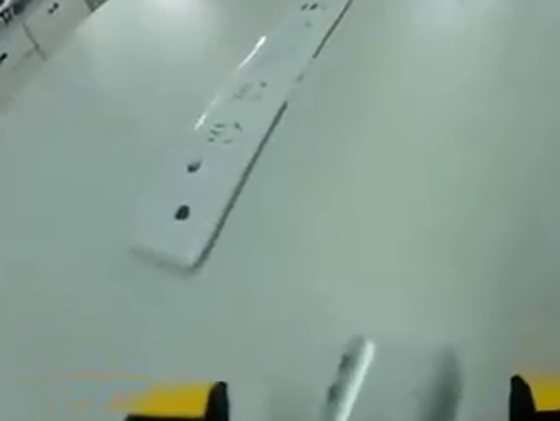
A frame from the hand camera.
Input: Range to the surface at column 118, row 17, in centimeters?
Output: Around 56.5cm
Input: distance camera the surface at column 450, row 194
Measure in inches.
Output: Around 6.9in
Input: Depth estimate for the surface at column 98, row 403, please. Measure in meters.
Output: Around 0.177m
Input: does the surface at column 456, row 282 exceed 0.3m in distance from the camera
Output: Nope
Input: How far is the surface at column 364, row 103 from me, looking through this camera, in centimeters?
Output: Around 23.1cm
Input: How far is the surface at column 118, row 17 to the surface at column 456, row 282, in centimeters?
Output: Around 66.5cm
